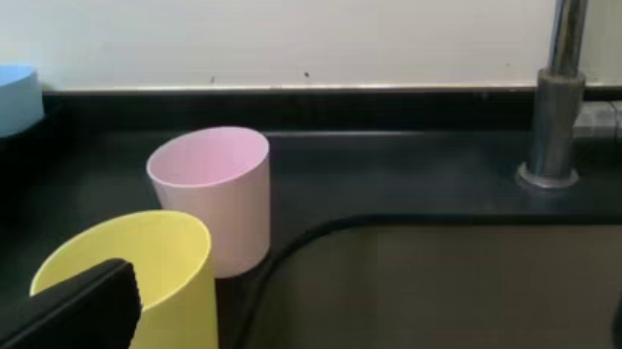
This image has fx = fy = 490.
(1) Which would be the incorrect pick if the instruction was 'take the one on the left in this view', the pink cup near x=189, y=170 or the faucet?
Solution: the faucet
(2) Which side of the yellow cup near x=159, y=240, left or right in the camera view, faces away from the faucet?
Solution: left
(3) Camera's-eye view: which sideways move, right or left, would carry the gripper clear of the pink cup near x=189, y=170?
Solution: right
